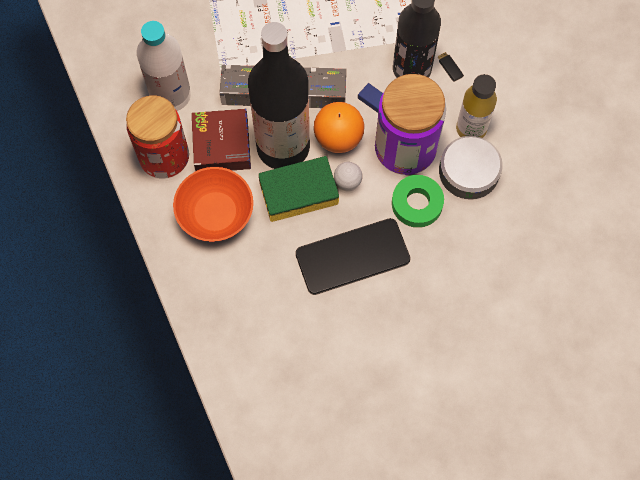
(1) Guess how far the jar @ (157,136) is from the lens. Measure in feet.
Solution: Around 4.4 ft.
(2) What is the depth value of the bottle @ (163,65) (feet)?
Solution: Around 4.5 ft.
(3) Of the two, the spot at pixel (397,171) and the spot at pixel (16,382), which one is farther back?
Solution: The spot at pixel (16,382).
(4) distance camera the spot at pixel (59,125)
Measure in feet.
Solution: Around 8.0 ft.
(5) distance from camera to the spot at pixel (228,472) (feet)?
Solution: Around 7.1 ft.
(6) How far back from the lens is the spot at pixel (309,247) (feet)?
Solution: Around 4.6 ft.
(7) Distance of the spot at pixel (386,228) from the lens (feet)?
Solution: Around 4.7 ft.
